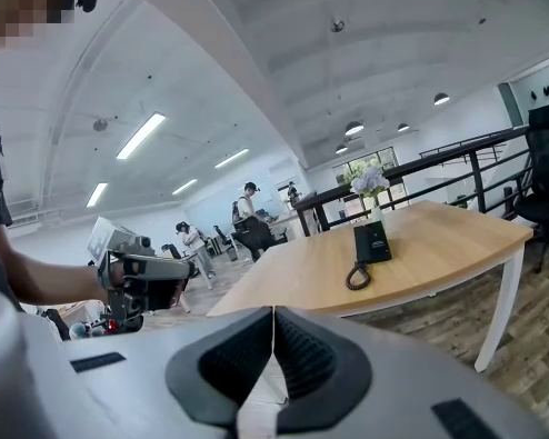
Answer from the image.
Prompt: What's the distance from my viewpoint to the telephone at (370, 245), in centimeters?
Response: That's 57.2 centimeters.

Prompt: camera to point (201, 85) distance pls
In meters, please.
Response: 2.444 meters or so.

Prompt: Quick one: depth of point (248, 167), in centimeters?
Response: Roughly 571.6 centimeters.

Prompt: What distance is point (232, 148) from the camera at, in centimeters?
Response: Depth: 512.2 centimeters.

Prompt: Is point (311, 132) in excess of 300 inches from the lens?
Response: no

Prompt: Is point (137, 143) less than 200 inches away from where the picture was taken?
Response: yes

